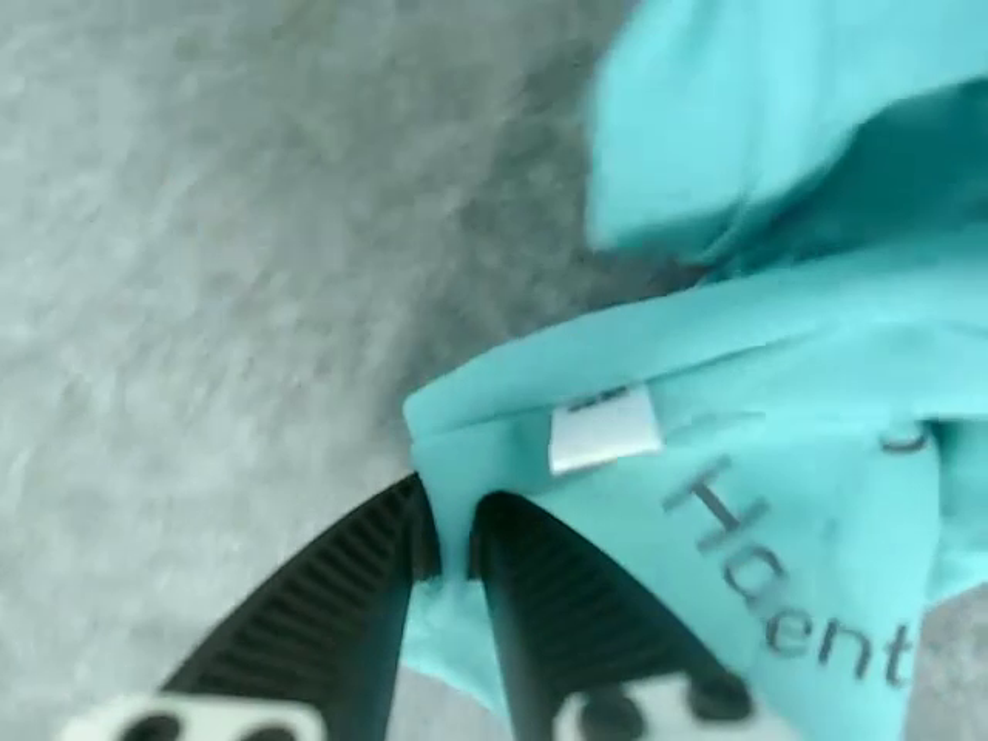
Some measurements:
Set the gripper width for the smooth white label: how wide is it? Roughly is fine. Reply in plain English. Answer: My estimate is 1 cm.
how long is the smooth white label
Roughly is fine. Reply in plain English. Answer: That's around 2 cm.
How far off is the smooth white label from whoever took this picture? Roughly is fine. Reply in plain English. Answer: About 13 cm from the camera.
